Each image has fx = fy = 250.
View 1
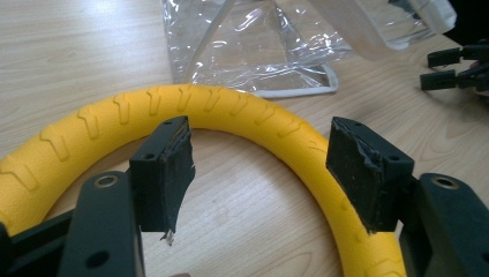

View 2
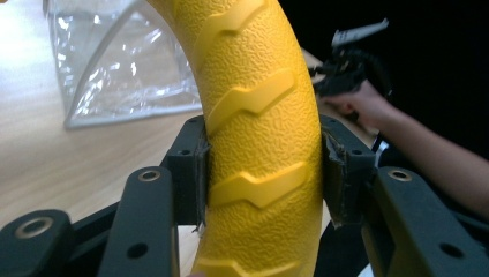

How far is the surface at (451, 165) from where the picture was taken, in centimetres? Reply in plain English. It's 44.0 centimetres away.
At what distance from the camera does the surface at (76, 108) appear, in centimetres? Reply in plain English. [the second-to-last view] It's 23.4 centimetres away.
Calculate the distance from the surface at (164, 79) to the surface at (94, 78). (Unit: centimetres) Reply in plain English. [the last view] Around 9.5 centimetres.
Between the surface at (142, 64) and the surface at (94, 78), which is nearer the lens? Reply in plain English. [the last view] The surface at (94, 78) is closer to the camera.
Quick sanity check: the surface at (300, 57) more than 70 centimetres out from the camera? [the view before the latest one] No
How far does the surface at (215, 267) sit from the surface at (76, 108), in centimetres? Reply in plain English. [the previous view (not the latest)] The distance is about 19.1 centimetres.
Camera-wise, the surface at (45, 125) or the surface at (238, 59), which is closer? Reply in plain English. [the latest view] That's the surface at (238, 59).
